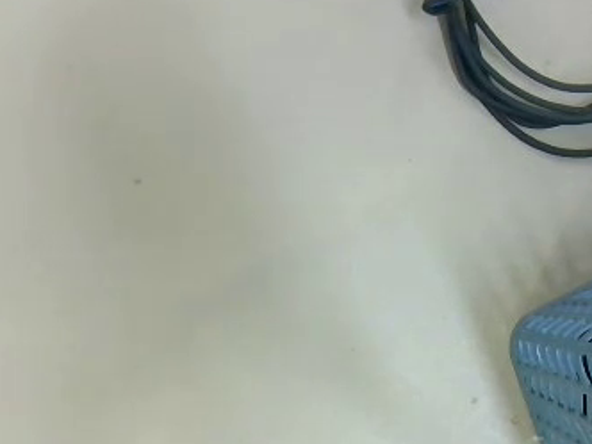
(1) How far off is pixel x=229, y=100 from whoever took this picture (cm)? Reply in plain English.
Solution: Along the camera's viewing axis, pixel x=229, y=100 is 32.0 centimetres out.
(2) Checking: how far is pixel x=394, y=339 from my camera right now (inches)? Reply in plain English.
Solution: From where the picture was taken, pixel x=394, y=339 is about 12.5 inches away.
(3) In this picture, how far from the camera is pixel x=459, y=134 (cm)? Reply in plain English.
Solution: Measured from the camera, pixel x=459, y=134 is 32.5 centimetres away.
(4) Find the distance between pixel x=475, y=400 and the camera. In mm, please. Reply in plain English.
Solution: The camera is separated from pixel x=475, y=400 by 317 millimetres.
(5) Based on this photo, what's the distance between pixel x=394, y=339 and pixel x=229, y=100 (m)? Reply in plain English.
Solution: Measured in 3D, the distance from pixel x=394, y=339 to pixel x=229, y=100 is 0.146 metres.
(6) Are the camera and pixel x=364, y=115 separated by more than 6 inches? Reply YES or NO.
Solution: YES.
